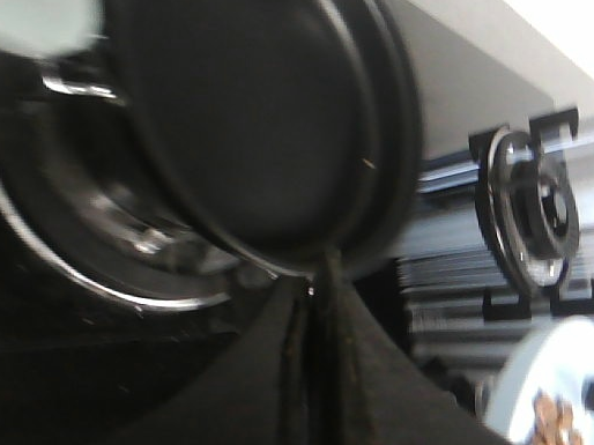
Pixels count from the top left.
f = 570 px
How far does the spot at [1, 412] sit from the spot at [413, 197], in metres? 0.181 m.
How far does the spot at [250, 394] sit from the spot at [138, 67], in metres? 0.146 m.
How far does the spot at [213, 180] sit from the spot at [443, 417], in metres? 0.156 m.
